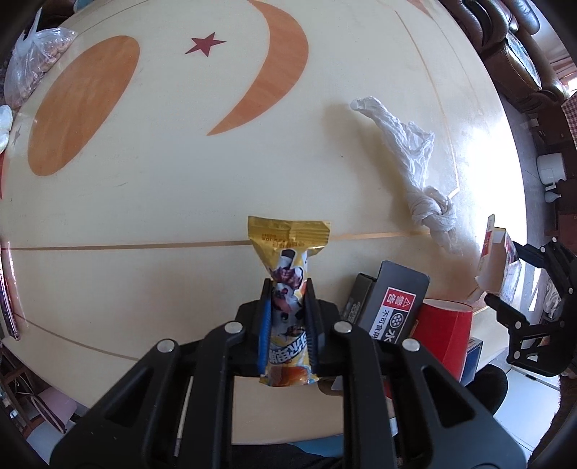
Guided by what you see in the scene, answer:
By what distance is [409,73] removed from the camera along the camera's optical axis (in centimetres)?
16.7

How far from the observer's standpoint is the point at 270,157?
0.151 m

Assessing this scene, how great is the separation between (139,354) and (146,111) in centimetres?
20.8

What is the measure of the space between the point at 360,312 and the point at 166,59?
27.1 centimetres

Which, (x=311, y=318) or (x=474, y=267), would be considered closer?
(x=311, y=318)

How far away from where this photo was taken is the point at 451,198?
17.1 cm

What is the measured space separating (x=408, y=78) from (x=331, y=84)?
0.099 m

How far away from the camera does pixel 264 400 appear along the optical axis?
15.1 centimetres

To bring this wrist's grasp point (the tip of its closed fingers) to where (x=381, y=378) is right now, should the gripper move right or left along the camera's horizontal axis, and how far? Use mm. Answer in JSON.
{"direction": "right", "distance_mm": 28}

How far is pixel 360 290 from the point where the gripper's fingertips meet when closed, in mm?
51

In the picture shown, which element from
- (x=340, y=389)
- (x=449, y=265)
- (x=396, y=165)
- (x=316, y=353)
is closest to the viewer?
(x=316, y=353)

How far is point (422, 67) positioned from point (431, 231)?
197 mm

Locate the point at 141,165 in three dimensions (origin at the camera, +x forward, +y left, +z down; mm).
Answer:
(139, 113, -51)

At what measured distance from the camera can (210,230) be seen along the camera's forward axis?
0.146 m

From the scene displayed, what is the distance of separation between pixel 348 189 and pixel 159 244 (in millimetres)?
144

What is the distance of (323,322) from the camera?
83 millimetres

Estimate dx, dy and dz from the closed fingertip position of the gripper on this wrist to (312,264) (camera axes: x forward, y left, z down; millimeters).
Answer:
(24, -17, -12)

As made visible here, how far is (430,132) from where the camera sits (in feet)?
0.448

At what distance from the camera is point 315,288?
0.510ft

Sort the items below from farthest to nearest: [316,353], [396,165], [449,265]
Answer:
1. [449,265]
2. [396,165]
3. [316,353]

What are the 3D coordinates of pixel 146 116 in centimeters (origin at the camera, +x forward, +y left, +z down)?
(13.8, 11.8, -9.6)

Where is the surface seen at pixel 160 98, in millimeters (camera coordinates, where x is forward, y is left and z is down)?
(139, 108, -113)

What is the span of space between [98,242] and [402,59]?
349 millimetres

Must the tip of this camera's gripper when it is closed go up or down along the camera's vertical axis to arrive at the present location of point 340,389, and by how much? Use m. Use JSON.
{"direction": "down", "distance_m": 0.080}

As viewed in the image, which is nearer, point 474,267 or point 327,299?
point 327,299

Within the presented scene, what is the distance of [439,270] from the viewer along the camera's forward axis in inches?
6.67

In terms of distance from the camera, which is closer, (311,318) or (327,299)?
(311,318)
